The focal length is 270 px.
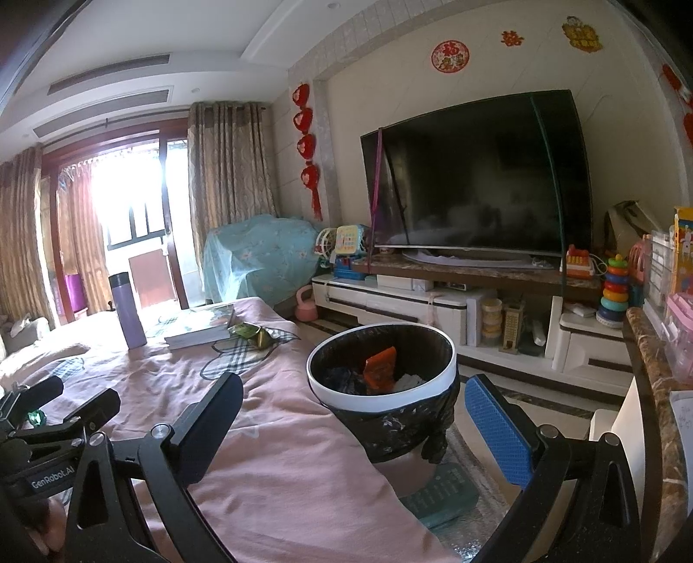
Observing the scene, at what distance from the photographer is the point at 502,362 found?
95.4 centimetres

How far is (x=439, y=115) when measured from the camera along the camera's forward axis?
103.0 centimetres

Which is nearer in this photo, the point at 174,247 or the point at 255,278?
the point at 255,278

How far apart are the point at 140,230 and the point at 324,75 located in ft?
10.499

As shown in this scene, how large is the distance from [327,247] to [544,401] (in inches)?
63.71

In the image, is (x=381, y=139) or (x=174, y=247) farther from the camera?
(x=174, y=247)

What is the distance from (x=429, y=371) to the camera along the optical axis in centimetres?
39.6

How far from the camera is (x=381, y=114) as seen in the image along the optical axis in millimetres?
1454

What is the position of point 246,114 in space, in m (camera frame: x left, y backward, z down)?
(1.143, -2.224, -1.986)

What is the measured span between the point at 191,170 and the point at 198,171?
3.17 inches

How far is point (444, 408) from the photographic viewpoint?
0.866 feet

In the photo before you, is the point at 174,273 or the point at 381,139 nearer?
the point at 381,139

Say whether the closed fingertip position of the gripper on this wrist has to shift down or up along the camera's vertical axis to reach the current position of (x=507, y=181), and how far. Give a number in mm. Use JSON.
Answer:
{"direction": "up", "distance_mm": 527}

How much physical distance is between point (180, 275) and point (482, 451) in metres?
2.775

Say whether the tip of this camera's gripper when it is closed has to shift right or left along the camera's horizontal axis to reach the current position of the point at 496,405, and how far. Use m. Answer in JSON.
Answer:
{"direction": "right", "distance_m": 0.051}

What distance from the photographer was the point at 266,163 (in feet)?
8.251

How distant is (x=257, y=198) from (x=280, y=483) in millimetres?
2815

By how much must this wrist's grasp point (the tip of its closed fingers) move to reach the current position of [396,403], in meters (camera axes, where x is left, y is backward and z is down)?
(-0.044, -0.128, 0.073)

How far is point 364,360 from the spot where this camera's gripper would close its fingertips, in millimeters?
314

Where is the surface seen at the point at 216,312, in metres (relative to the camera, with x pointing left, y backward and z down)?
(0.350, -0.624, 0.039)

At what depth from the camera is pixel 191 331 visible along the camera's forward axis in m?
0.502

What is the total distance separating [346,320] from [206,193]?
185.9 cm

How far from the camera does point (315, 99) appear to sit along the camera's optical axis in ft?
5.663

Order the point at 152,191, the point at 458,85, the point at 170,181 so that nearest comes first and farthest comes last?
the point at 458,85 < the point at 170,181 < the point at 152,191

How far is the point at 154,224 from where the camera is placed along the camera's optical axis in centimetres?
300.2

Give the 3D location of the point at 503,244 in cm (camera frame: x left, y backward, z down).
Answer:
(-66.8, -102.6, -23.7)

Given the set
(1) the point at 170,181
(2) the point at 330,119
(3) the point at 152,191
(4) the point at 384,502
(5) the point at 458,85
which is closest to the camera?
(4) the point at 384,502
